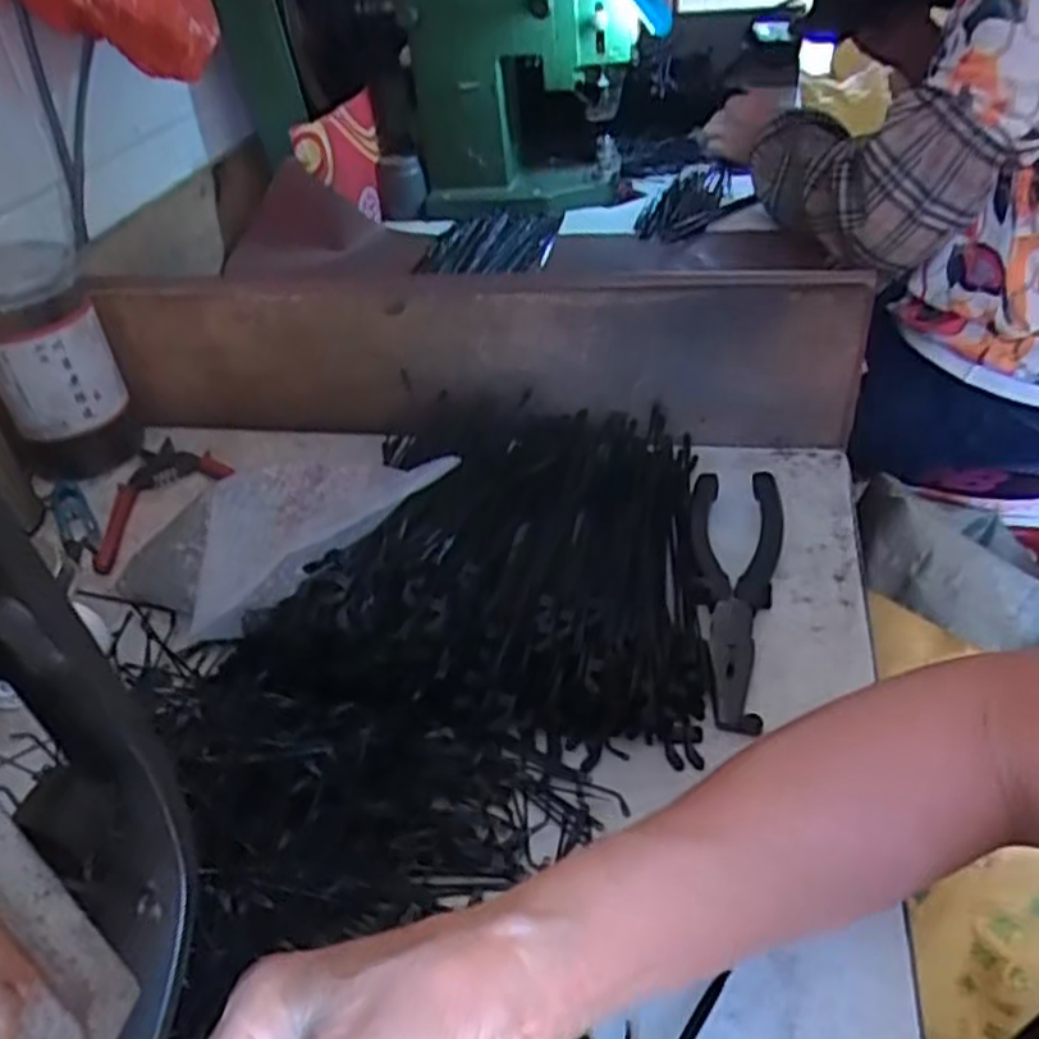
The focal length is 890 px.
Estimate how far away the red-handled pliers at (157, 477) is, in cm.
61.6
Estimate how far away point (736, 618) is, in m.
0.473
